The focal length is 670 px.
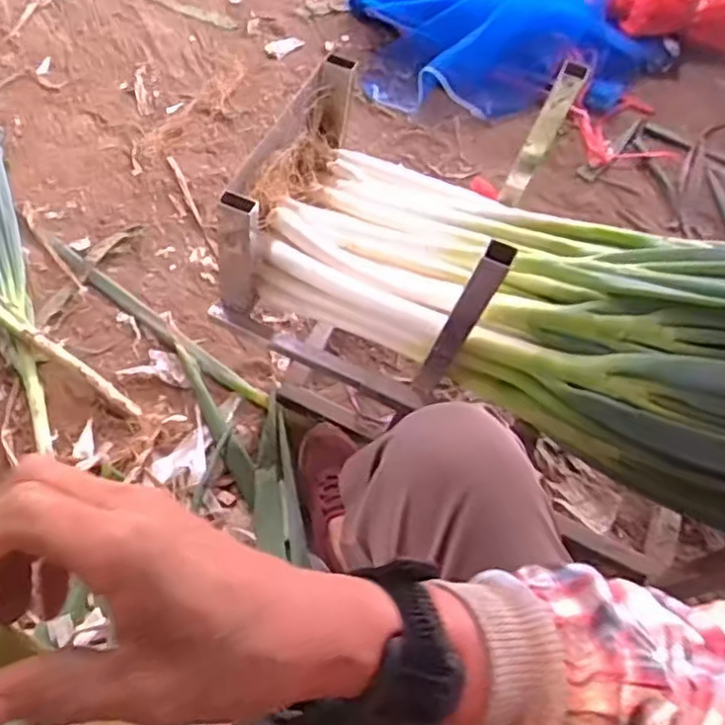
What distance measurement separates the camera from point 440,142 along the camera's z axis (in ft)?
3.909

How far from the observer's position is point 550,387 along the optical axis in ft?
2.290

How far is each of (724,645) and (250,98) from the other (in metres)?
1.129

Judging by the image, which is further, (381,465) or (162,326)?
(162,326)

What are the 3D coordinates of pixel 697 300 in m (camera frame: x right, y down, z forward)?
(0.286, -0.059, 0.656)

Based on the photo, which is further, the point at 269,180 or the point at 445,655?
the point at 269,180

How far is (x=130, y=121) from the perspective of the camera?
1121mm

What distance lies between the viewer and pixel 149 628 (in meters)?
0.211

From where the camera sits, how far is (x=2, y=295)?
34.81 inches

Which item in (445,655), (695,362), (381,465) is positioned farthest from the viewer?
(695,362)

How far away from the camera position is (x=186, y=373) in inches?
35.95

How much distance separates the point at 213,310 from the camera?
77.3 cm

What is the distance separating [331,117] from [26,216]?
52.5cm

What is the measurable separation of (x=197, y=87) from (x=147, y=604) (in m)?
1.156

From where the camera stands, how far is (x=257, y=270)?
76.0 centimetres

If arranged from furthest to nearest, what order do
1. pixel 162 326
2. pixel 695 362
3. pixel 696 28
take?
pixel 696 28 > pixel 162 326 > pixel 695 362

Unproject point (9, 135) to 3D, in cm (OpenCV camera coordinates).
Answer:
(-62.1, -40.0, 104.9)

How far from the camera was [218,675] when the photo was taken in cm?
22.1

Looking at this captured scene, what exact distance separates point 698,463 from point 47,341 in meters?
0.764

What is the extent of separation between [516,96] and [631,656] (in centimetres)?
106.4

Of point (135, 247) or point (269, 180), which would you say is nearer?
point (269, 180)

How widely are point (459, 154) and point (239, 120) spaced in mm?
394

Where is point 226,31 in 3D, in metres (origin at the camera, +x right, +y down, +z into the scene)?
(-0.273, -0.656, 1.242)
